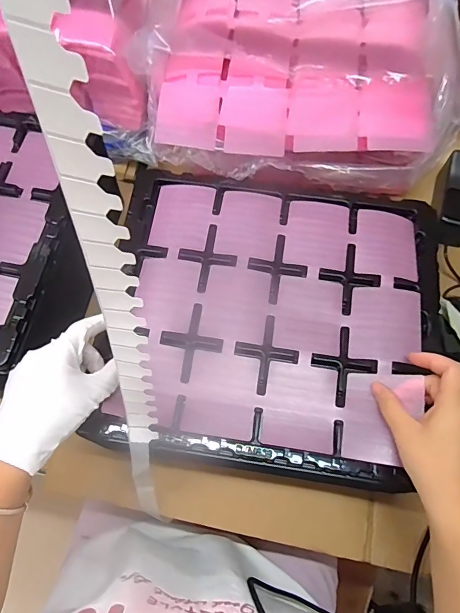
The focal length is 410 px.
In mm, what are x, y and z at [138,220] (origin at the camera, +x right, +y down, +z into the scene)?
(-112, -100, 498)

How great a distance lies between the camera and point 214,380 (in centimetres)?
42.7

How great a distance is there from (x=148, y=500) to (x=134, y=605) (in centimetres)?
15.7

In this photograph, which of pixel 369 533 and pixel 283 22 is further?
pixel 283 22

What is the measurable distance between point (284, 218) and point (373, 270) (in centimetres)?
12.0

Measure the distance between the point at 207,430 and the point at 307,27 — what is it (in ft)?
1.676

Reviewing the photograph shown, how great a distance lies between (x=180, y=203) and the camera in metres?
0.516

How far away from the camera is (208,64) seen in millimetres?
533

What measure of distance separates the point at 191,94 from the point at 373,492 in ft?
1.721

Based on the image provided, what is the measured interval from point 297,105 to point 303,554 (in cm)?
58.5

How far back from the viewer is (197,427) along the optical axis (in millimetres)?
404

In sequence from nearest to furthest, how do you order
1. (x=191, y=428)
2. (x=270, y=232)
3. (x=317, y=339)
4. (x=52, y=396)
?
(x=52, y=396) < (x=191, y=428) < (x=317, y=339) < (x=270, y=232)

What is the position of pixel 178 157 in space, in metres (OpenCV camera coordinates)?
(-0.071, -0.196, 0.569)

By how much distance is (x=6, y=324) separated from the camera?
16.74 inches

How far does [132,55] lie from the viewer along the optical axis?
499 mm

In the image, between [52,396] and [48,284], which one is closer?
[52,396]

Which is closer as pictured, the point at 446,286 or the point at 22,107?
the point at 446,286

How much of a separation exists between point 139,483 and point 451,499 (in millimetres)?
302

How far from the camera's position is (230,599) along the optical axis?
1.067 ft

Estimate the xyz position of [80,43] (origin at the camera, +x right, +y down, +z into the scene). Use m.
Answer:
(-0.172, -0.296, 0.493)

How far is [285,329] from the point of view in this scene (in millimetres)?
449

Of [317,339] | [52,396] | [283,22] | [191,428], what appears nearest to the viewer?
[52,396]

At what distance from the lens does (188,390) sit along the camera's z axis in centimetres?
42.1
